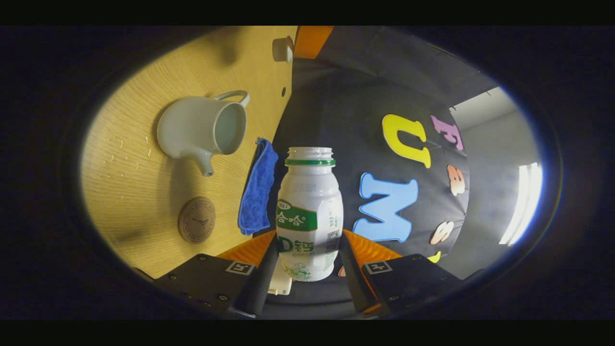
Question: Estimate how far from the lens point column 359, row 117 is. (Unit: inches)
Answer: 26.7 in

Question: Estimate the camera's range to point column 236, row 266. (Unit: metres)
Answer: 0.073 m

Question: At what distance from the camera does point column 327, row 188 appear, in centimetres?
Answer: 11.6 cm

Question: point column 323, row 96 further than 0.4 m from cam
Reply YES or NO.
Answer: YES

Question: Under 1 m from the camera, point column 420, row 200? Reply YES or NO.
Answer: YES

